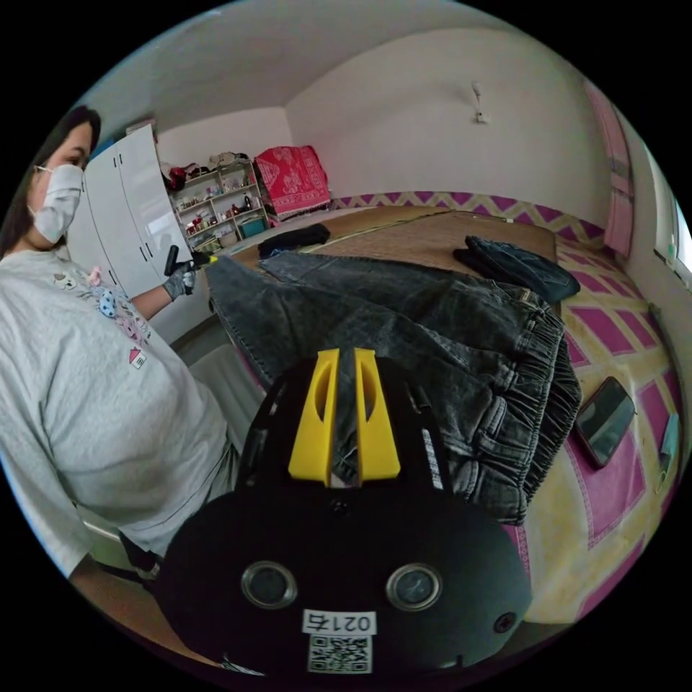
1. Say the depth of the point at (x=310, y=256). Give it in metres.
The depth is 0.953 m.
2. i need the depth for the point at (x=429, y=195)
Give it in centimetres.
I'd say 190.4 cm.
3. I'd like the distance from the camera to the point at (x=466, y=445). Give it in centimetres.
It's roughly 22.6 cm from the lens.
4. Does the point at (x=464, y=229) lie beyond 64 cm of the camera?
yes
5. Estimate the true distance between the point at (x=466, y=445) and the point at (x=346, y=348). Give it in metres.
Estimated: 0.280 m.
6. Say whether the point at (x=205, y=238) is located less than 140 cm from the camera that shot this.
no
